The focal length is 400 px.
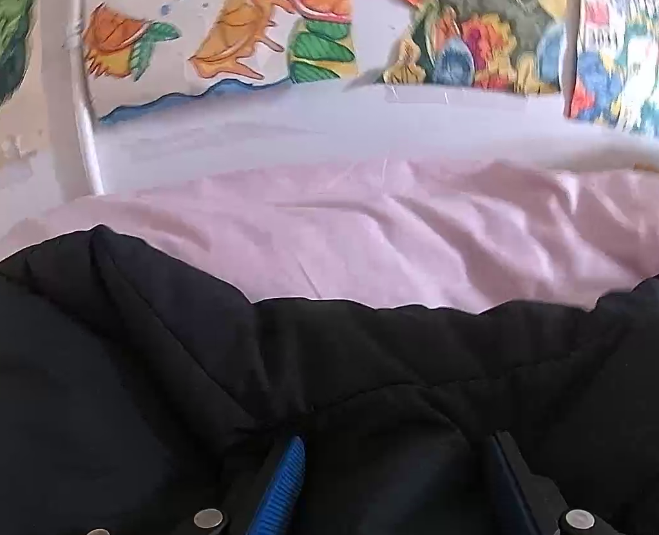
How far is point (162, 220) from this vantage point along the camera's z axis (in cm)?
23.5

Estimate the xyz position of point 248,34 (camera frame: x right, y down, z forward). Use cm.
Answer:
(-8.2, -21.9, 31.9)

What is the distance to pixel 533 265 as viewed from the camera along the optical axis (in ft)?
0.808

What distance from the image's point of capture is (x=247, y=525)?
6.7 centimetres

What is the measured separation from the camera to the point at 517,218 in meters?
0.286

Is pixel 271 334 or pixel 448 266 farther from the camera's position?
pixel 448 266

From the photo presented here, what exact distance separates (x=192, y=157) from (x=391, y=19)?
0.778ft

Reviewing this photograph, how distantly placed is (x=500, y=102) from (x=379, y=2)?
0.593 ft

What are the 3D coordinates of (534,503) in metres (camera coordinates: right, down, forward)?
(0.044, 0.050, 0.066)

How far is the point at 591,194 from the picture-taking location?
30.9 cm

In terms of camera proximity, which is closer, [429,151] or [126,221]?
[126,221]

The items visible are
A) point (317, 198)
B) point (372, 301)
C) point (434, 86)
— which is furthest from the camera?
point (434, 86)

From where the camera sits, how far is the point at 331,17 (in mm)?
331

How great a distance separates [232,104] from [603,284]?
13.75 inches

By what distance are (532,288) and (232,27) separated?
0.336m

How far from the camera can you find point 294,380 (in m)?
0.130

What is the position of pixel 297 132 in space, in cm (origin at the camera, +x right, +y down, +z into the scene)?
(-3.5, -13.4, 37.8)

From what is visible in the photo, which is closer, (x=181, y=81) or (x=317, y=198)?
(x=317, y=198)

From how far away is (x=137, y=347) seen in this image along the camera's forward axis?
0.449 ft

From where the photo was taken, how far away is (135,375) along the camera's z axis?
13.5 centimetres

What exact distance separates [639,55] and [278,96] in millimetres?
504

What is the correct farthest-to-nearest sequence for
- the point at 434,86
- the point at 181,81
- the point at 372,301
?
the point at 434,86
the point at 181,81
the point at 372,301
